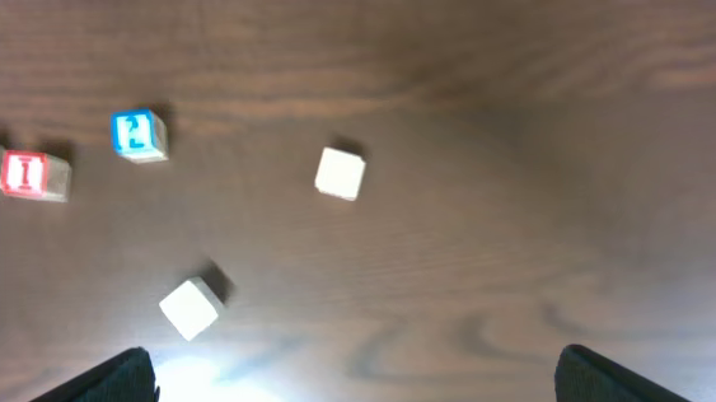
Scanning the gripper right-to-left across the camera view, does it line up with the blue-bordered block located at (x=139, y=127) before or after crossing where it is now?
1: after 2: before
1
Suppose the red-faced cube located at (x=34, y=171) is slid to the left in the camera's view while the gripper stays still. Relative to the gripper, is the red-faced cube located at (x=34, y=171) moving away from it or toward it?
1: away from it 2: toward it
1
